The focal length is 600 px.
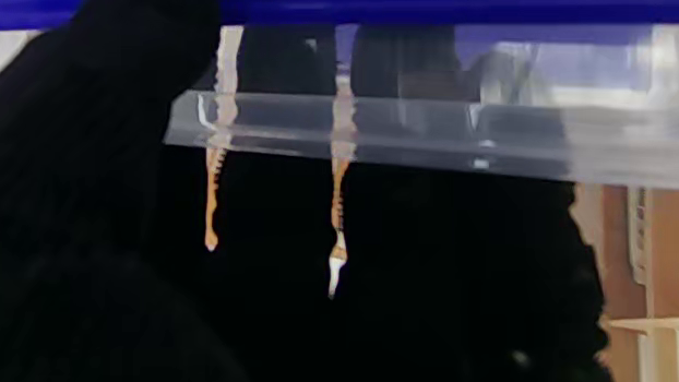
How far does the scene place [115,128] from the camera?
74 mm

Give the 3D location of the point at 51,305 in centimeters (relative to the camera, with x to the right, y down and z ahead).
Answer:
(-2.9, 1.1, 5.8)

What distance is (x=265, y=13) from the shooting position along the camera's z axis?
12.3 cm

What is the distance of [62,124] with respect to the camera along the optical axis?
0.070 metres

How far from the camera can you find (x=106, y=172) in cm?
7.2

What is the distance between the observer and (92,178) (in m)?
0.070

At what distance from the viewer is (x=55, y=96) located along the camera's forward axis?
0.072 m

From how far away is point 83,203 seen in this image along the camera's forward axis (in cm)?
6.9

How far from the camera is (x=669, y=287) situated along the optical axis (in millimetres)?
478

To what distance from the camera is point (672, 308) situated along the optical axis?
1.563 ft
